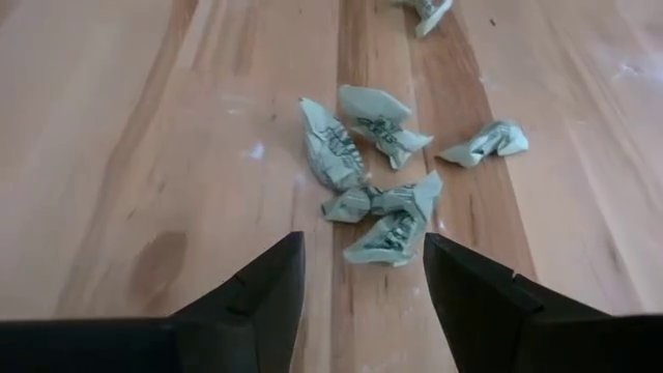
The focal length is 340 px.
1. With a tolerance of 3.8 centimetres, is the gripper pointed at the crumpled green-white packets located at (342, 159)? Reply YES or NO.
YES
